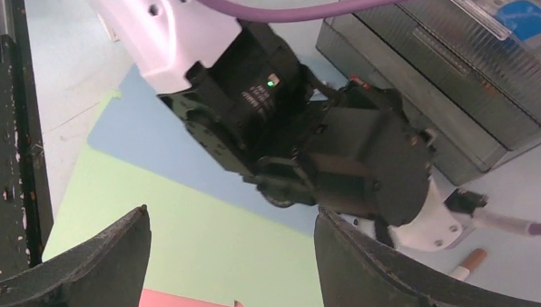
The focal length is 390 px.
Q: Does point column 200, row 256 appear closer to the camera than point column 299, row 190 in this picture?
A: Nope.
Q: What distance is point column 416, row 39 from the camera at?
A: 415 mm.
Q: How far from point column 311, row 260 is point column 299, row 190?
A: 159 mm.
Q: Distance to point column 246, row 291 exceeds distance to point column 364, row 125 by how much?
A: 158 mm.
Q: Tell me the distance between the camera and point column 160, row 294.
A: 374 mm.
Q: Estimate how far from the lens point column 311, row 260 is.
A: 398 mm.
Q: How far from point column 364, row 125 is point column 160, row 294?
A: 269 mm.
Q: How far does point column 246, row 291 sit from point column 200, row 256?
A: 58 mm.
